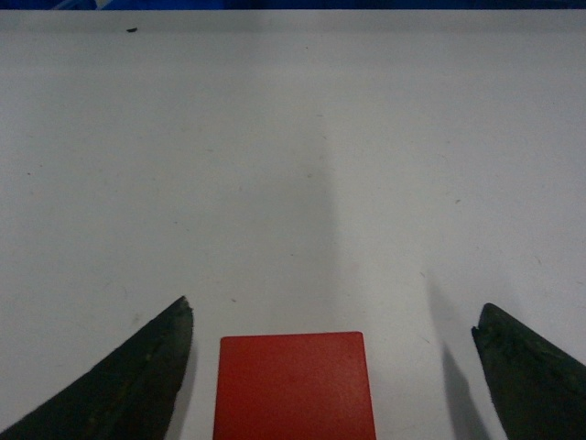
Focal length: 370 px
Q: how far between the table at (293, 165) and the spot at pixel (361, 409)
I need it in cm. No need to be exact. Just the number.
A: 11
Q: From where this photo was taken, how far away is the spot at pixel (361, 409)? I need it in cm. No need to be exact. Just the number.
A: 8
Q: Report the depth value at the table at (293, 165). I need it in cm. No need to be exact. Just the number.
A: 17
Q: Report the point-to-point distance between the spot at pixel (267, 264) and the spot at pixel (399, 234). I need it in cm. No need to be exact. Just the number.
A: 5
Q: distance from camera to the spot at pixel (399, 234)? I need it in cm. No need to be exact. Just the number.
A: 14
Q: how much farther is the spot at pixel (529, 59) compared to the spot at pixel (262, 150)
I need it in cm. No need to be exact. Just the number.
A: 5
